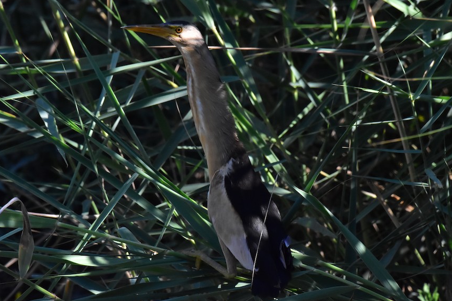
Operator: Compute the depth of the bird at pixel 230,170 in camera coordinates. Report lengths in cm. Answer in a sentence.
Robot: The scene depth at the bird at pixel 230,170 is 110.0 cm.
